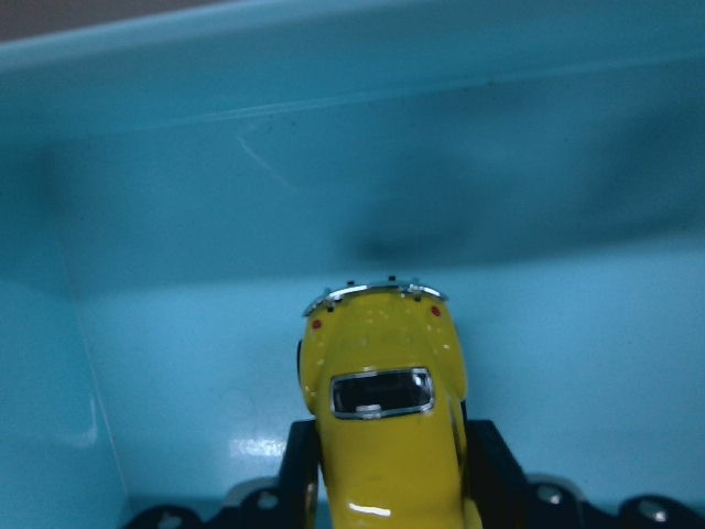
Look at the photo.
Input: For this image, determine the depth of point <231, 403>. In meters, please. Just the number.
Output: 0.217
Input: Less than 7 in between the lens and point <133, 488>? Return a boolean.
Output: False
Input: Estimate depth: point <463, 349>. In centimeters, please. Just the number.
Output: 20.0
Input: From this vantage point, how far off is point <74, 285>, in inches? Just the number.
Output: 8.3
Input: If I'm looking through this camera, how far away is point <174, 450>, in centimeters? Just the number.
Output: 22.6
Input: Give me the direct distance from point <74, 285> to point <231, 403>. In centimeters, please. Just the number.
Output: 8.2
